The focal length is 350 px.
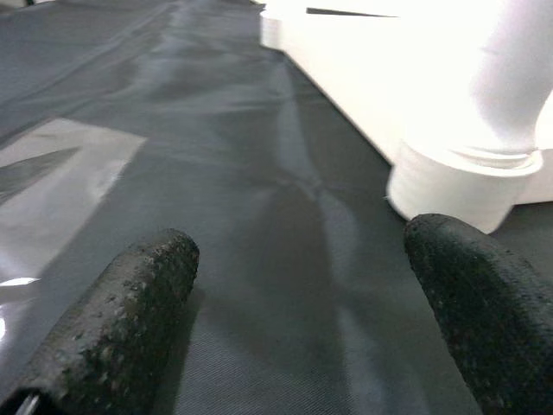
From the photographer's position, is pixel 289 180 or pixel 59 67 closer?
pixel 289 180

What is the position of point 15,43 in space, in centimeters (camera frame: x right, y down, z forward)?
(-28.0, -17.2, 36.8)

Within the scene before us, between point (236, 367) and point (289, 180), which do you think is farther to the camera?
point (289, 180)

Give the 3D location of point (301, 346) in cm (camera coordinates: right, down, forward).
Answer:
(0.7, 4.8, 12.0)

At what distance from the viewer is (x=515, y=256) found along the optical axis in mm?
72

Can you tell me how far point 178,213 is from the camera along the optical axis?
168 millimetres

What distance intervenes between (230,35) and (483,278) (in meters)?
0.462

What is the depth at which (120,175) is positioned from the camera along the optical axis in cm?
18.9

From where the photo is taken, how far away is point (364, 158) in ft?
0.750

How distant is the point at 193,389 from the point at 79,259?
0.074 meters

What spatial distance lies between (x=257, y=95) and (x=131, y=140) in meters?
0.119

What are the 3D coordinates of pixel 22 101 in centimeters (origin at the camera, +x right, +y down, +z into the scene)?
(-18.9, -7.6, 25.3)

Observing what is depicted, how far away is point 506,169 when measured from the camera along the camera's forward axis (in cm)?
13.5

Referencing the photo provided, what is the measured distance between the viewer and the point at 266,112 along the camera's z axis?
27.0 centimetres

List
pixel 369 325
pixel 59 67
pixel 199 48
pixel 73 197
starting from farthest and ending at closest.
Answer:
1. pixel 199 48
2. pixel 59 67
3. pixel 73 197
4. pixel 369 325

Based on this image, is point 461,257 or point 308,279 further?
point 308,279

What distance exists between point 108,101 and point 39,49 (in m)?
0.171

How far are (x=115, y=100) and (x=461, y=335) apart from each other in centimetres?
27.5

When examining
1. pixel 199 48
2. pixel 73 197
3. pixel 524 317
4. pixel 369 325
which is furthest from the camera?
pixel 199 48

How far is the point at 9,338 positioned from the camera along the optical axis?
11.4cm

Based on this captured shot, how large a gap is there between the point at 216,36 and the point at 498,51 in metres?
0.401

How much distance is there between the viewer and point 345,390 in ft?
0.362

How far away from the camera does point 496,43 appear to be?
116 millimetres
